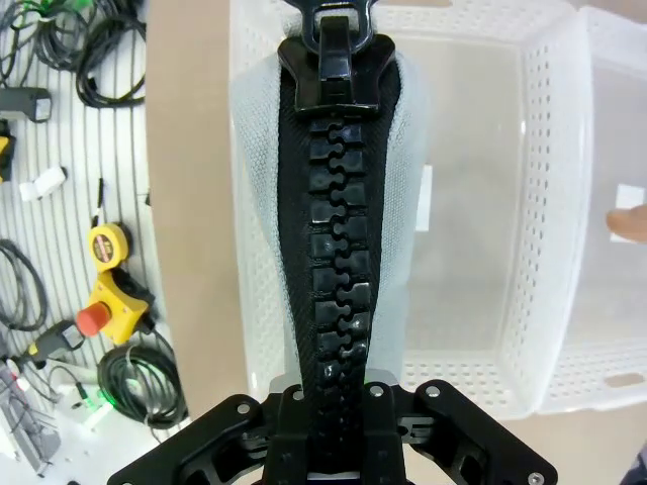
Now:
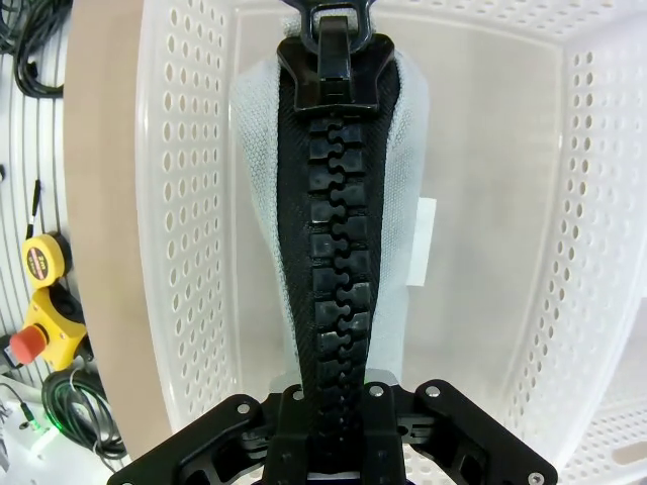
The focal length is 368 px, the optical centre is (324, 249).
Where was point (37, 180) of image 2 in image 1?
[101, 178]
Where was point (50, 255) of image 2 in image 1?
[116, 240]
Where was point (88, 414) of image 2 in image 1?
[141, 389]
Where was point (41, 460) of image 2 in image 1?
[95, 433]
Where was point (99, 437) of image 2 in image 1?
[151, 410]
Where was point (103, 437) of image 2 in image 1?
[154, 409]
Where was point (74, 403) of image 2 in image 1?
[127, 379]
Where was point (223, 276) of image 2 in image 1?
hidden
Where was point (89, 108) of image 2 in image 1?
[169, 113]
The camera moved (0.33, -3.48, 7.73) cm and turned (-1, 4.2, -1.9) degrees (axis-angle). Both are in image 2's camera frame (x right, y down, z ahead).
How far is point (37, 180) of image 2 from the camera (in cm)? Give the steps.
Same point in image 1: (101, 178)
Lens distortion: too large to triangulate
Depth by eye ≈ 34.2 cm
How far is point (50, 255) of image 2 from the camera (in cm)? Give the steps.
Same point in image 1: (116, 240)
Lens distortion: too large to triangulate
Depth by eye ≈ 32.7 cm
